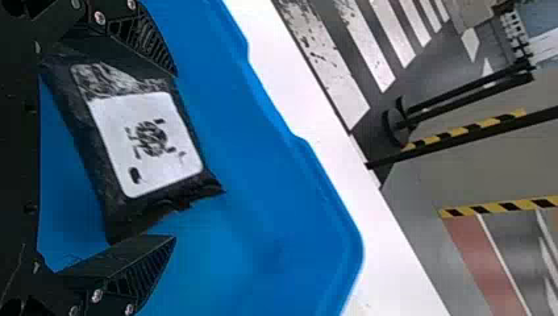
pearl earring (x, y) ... can't see any pearl earring
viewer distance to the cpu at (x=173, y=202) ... can't see any cpu
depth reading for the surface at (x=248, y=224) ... 10.4 inches
